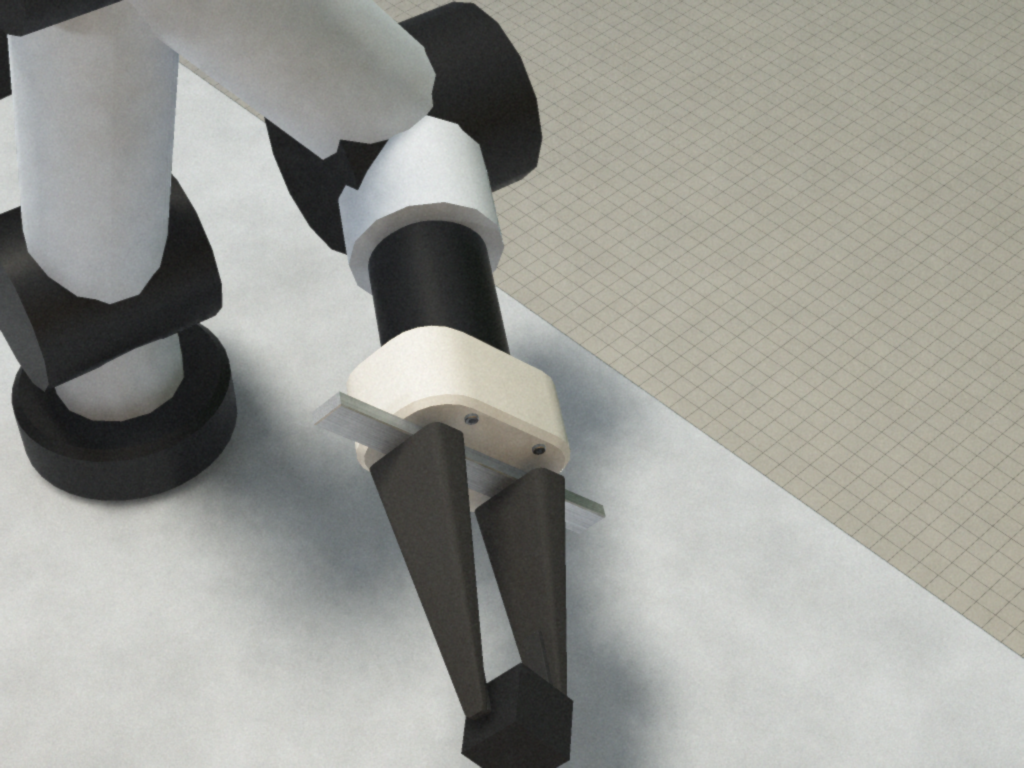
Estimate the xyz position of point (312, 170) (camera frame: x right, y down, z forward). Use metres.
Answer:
(-0.080, -0.085, 0.700)

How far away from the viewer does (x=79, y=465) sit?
31.48 inches

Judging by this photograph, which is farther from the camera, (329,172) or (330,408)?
(329,172)

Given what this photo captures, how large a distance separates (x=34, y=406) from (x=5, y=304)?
68 mm

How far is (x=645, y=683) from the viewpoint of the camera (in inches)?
29.38

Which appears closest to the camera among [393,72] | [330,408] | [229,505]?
[330,408]

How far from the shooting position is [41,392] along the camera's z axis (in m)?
0.821

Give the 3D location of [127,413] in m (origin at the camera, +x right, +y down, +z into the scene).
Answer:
(-0.177, 0.014, 0.806)

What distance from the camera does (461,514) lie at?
57.4cm

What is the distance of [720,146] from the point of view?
2045 millimetres

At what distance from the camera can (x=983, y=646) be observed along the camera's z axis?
2.489 feet

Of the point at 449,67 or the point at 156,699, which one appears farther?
the point at 156,699

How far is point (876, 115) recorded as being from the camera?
2.085 meters

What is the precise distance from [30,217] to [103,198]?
1.99 inches

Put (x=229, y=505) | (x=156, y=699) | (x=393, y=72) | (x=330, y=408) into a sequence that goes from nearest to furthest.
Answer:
(x=330, y=408)
(x=393, y=72)
(x=156, y=699)
(x=229, y=505)

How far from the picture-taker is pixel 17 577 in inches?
31.05

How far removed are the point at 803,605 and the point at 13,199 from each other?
0.496 meters

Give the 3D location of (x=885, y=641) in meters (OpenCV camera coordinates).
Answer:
(0.162, 0.112, 0.761)

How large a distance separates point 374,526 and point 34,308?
18.4cm

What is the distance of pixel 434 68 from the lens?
0.684 meters

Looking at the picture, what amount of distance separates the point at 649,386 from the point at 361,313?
0.890 metres

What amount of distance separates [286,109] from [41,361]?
7.28 inches
